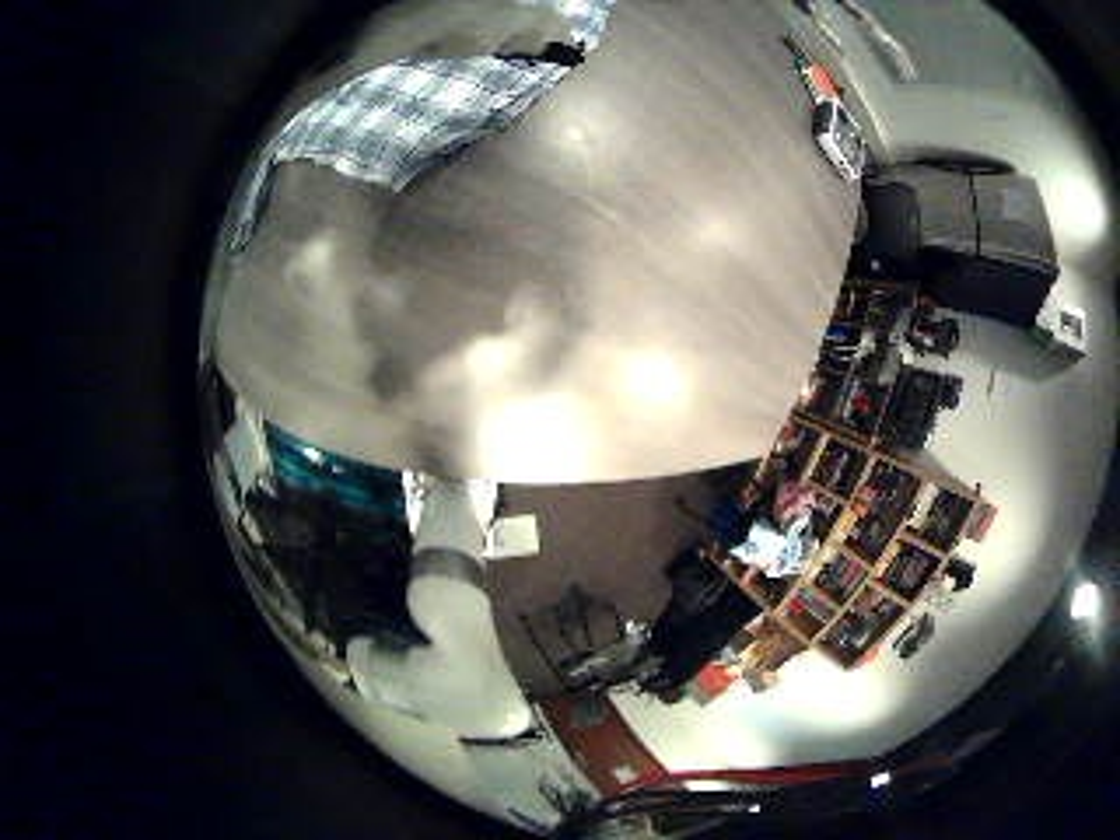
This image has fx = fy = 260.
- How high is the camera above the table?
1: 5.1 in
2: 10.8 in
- 2: 10.8 in
